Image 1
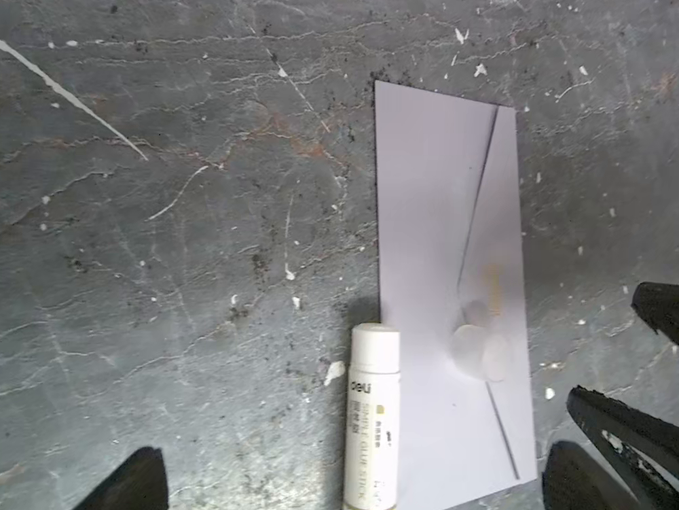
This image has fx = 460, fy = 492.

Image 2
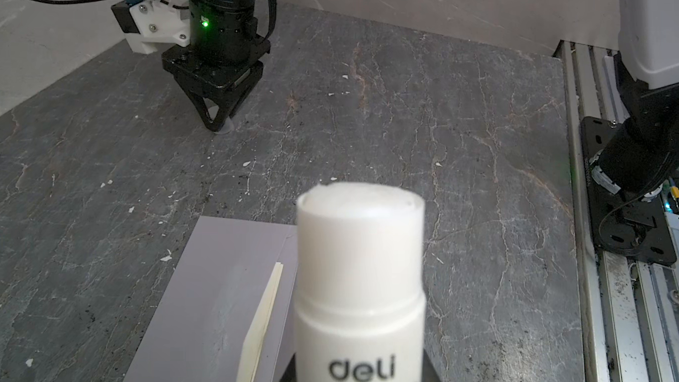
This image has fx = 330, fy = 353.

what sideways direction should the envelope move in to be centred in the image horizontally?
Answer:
Right.
